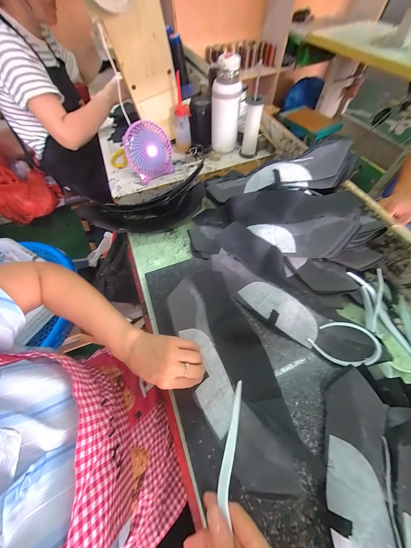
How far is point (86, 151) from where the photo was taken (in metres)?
0.689

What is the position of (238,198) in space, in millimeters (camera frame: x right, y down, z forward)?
(70, -162, 411)

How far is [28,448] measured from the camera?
0.548 ft

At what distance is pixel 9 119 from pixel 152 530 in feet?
4.050

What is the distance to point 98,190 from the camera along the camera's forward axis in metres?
0.896

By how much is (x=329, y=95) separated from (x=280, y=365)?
2.244 meters

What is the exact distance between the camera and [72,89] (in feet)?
2.486

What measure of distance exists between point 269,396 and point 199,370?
0.125 metres

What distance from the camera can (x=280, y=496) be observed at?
0.210 m

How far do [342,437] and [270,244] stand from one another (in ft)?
1.010

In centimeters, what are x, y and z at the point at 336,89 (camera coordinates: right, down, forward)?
(105.0, -148.4, 155.8)

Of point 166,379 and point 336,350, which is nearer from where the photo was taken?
point 166,379

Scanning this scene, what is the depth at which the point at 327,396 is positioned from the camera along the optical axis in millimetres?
298

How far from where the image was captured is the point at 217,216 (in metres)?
0.473

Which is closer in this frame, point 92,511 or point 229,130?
point 92,511

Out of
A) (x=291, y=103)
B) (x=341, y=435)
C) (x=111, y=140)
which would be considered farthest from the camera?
(x=291, y=103)

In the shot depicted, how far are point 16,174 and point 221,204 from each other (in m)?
1.808

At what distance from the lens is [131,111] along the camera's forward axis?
31.69 inches

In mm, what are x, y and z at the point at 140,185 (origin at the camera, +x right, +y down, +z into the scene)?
(-198, -265, 566)

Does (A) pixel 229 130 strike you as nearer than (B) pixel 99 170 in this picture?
Yes

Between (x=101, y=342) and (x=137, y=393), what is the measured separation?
0.468ft

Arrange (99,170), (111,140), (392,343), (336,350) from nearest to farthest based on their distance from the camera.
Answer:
(336,350), (392,343), (111,140), (99,170)

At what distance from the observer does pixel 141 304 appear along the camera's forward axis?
42.5cm
